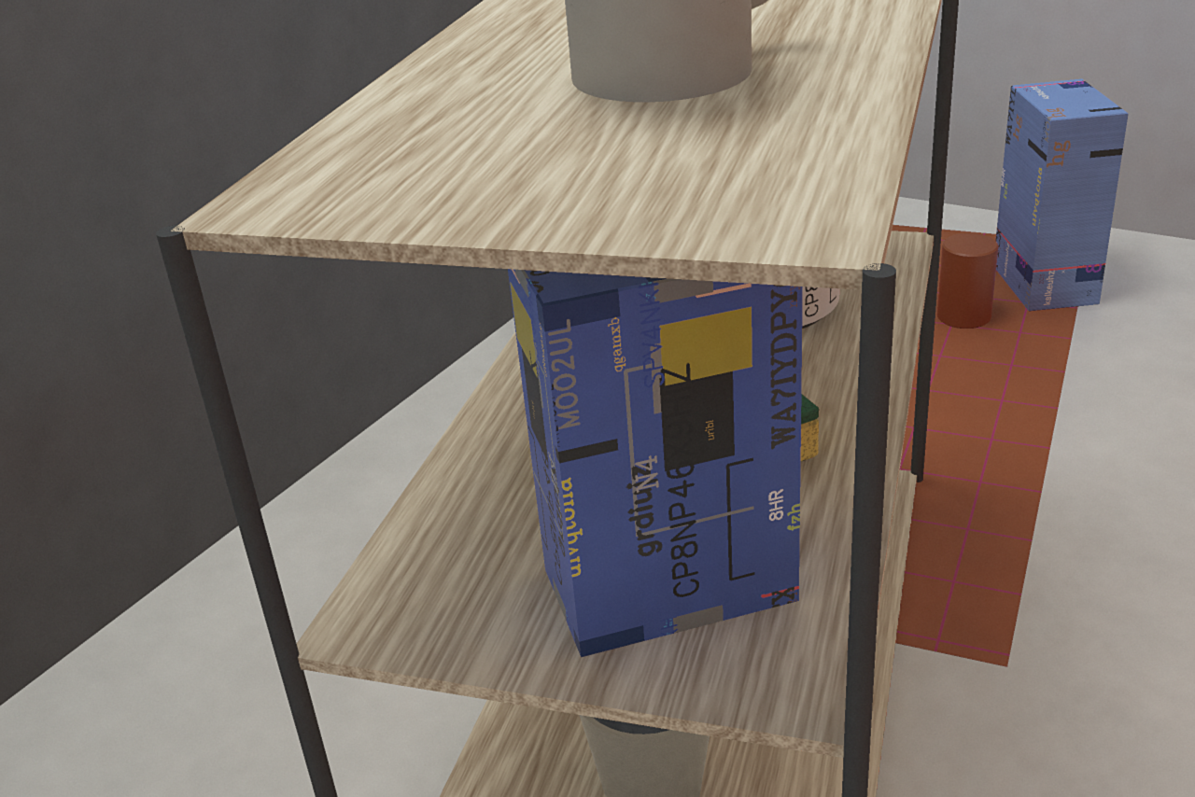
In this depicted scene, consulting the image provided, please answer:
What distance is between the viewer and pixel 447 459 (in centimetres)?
62.5

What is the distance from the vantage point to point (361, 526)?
2.992 ft

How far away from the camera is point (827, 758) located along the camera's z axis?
0.69 metres

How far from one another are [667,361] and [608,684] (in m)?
0.13

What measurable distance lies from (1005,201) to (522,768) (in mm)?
722

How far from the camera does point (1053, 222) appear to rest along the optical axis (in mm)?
1067

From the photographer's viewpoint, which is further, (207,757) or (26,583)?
(26,583)

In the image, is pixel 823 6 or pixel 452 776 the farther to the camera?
pixel 452 776

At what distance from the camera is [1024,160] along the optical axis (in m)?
1.08

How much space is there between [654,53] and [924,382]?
452 millimetres

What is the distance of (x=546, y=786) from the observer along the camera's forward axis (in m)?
0.68

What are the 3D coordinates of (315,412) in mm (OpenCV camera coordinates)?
(-305, 16, 1346)

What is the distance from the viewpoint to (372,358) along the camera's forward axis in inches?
55.45

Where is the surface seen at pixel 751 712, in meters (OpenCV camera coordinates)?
(0.057, 0.117, 0.464)

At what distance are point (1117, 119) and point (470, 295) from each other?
78.8cm

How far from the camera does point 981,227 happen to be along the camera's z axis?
126.9 cm

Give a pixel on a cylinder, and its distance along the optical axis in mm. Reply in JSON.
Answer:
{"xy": [967, 280], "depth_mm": 1068}

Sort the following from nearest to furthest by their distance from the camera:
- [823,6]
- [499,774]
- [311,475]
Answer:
[823,6] < [499,774] < [311,475]
